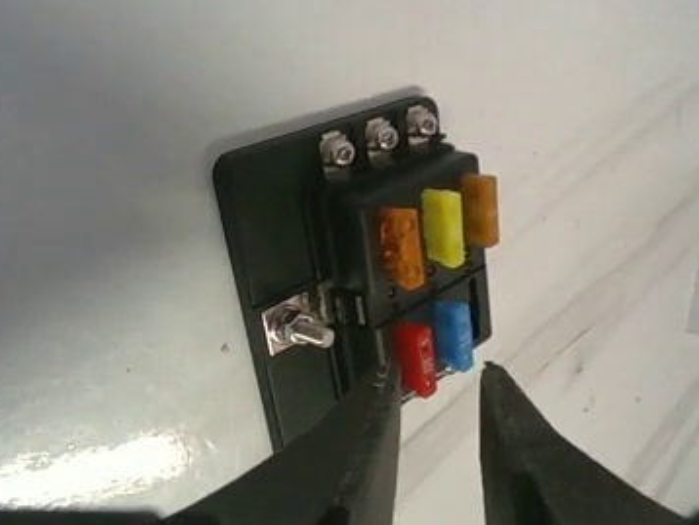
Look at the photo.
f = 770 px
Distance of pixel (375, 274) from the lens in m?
Somewhere near 0.179 m.

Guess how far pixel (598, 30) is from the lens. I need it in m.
Somewhere near 0.263 m.

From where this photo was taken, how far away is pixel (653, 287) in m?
Estimated at 0.334 m.

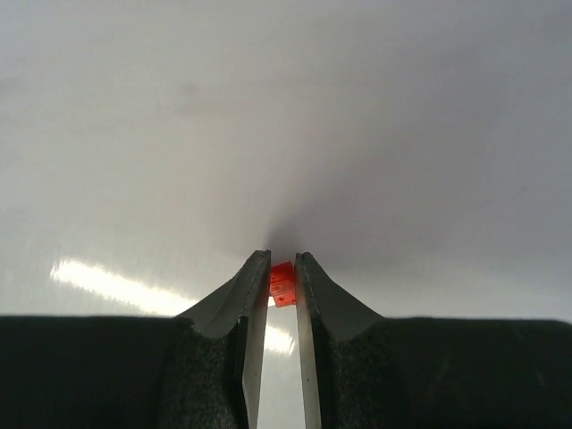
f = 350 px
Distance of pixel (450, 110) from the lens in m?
Somewhere near 0.132 m.

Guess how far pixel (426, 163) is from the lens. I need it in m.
Somewhere near 0.138 m.

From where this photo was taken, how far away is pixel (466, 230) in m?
Estimated at 0.144 m.

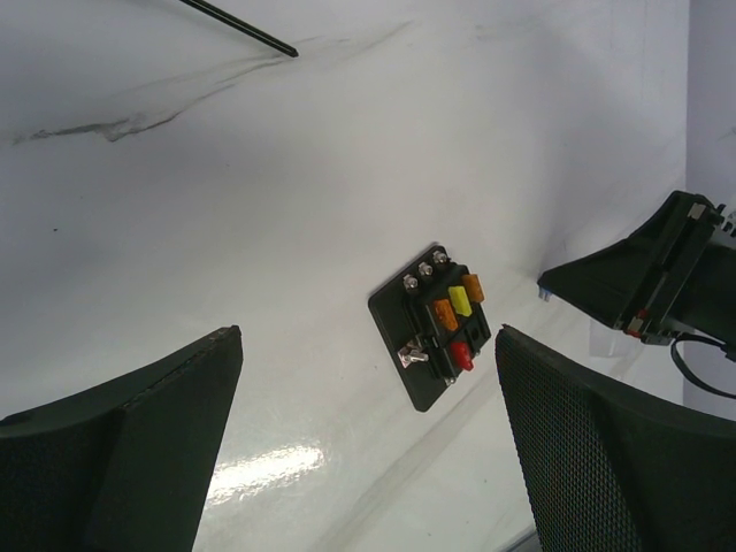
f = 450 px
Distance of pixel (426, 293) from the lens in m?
Somewhere near 0.267 m.

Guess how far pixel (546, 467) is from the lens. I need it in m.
Somewhere near 0.107 m.

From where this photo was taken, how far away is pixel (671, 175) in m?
Estimated at 0.591 m.

